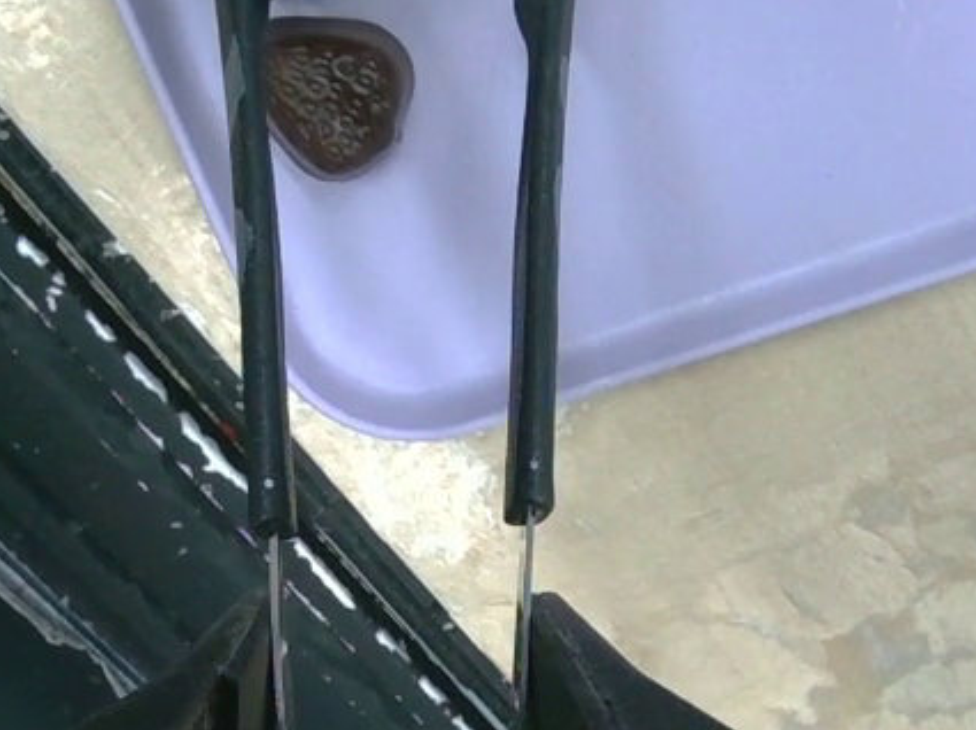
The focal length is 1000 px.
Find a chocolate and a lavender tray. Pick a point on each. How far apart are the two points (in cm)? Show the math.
Chocolate: at (336, 58), depth ≈ 18.5 cm
Lavender tray: at (871, 115), depth ≈ 20.2 cm
Gap across the image ≈ 10.8 cm
Depth gap = 20.2 − 18.5 = 1.7 cm
Total distance = √(gap across the image² + depth gap²) = √(10.8² + 1.7²) = 10.9 cm
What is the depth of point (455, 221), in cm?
21.2
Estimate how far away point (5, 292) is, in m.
0.22
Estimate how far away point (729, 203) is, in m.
0.21
